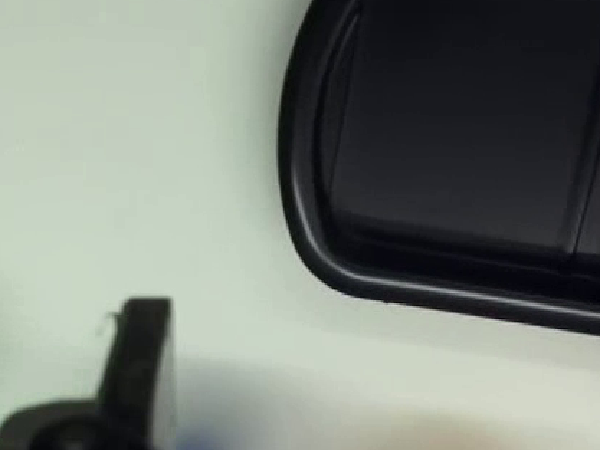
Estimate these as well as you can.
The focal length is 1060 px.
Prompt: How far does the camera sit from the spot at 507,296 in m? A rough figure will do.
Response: About 0.44 m.

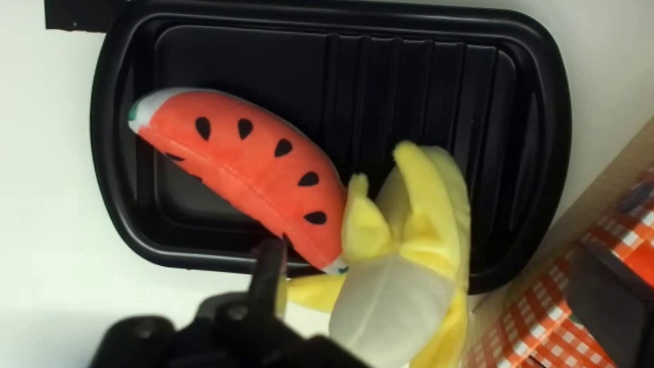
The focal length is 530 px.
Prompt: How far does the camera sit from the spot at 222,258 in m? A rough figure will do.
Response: About 0.31 m.

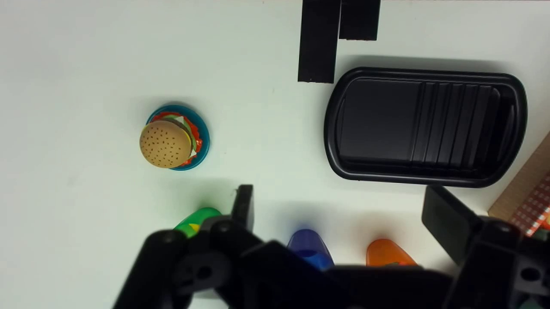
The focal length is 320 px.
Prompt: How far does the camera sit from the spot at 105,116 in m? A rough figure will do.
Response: About 0.48 m.

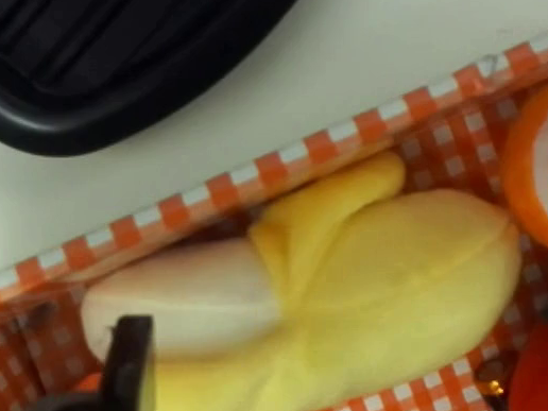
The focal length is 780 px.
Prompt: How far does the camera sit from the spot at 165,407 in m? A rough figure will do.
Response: About 0.20 m.

